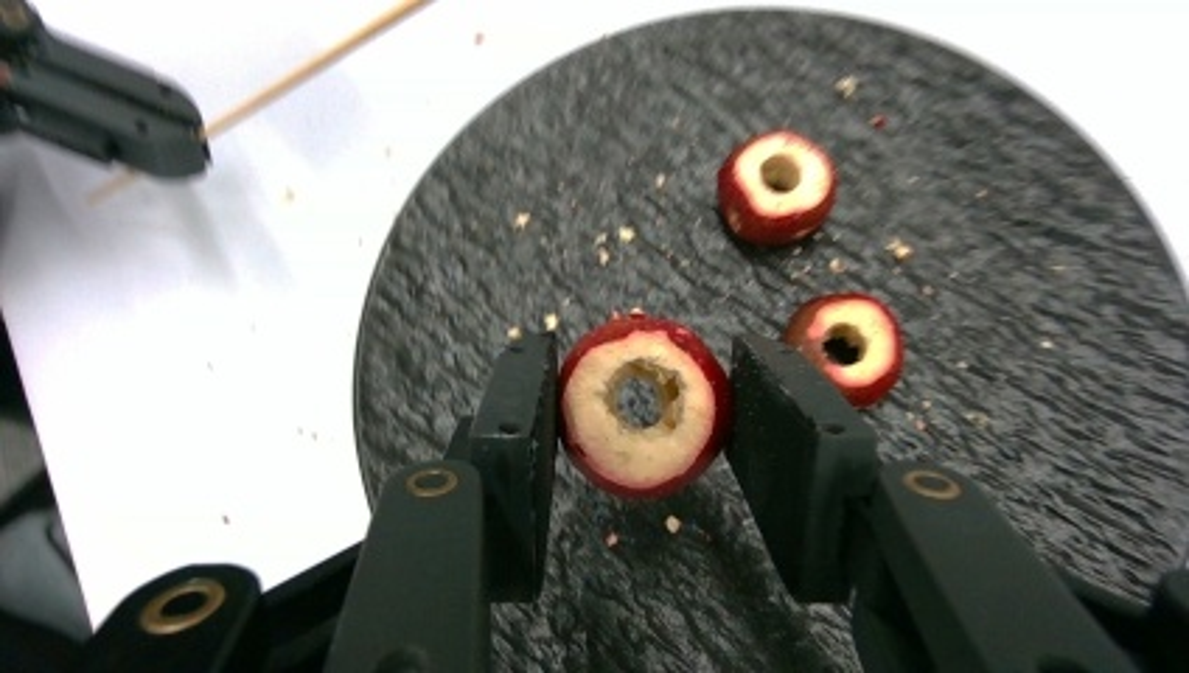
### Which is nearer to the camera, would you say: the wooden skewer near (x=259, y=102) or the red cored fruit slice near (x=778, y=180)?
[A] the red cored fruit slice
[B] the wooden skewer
[A]

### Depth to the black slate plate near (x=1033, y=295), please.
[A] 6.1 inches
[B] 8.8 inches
[A]

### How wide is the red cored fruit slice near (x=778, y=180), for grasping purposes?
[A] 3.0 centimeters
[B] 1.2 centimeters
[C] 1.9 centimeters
[A]

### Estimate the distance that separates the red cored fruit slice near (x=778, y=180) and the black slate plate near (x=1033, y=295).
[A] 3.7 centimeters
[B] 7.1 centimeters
[B]

